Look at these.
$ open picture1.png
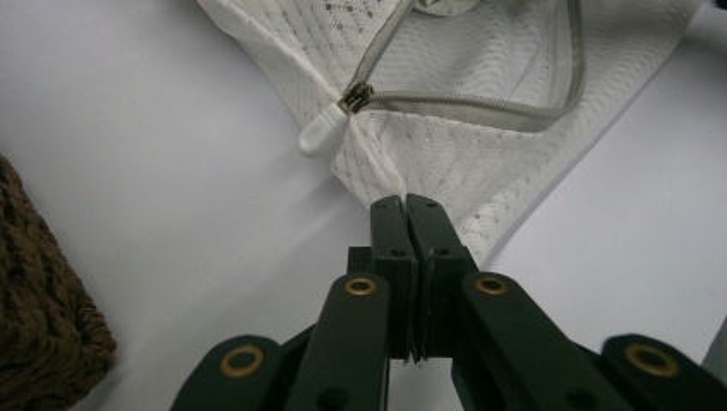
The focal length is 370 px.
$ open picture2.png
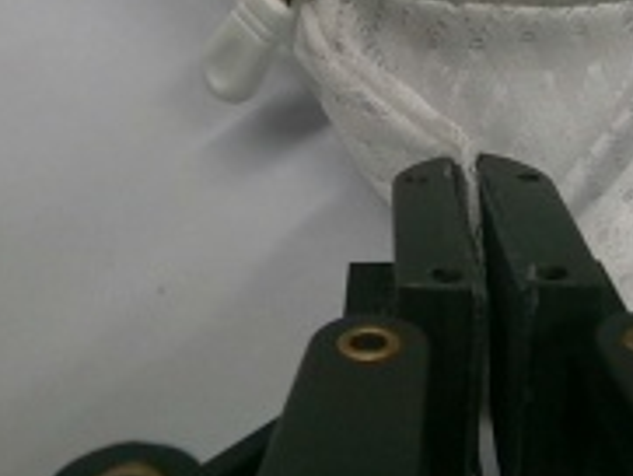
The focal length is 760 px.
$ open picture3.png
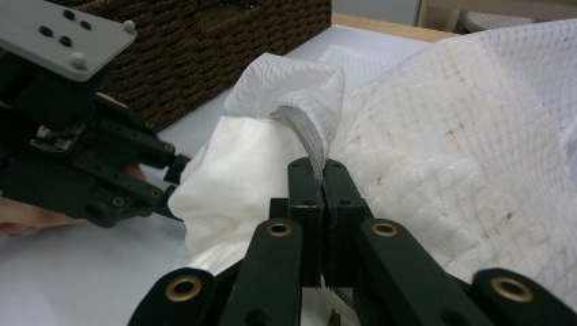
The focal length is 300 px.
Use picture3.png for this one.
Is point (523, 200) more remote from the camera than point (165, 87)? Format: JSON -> {"value": false}
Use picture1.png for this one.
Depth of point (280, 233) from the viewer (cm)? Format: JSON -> {"value_cm": 13.1}
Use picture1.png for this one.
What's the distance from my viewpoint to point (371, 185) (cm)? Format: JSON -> {"value_cm": 11.2}
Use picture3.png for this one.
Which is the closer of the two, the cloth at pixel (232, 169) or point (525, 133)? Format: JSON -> {"value": "cloth at pixel (232, 169)"}
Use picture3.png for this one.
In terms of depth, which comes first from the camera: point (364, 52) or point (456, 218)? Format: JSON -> {"value": "point (456, 218)"}
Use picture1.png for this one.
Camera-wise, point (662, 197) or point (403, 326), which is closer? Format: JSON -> {"value": "point (403, 326)"}
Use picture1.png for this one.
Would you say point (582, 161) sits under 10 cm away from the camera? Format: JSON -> {"value": false}
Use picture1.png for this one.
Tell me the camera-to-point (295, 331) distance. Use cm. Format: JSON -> {"value_cm": 11.3}
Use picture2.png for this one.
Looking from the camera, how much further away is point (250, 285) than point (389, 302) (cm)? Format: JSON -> {"value_cm": 3.5}
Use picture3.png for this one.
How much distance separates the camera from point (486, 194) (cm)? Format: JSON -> {"value_cm": 13.7}
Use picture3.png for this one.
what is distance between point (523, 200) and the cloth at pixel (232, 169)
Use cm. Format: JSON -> {"value_cm": 13.8}
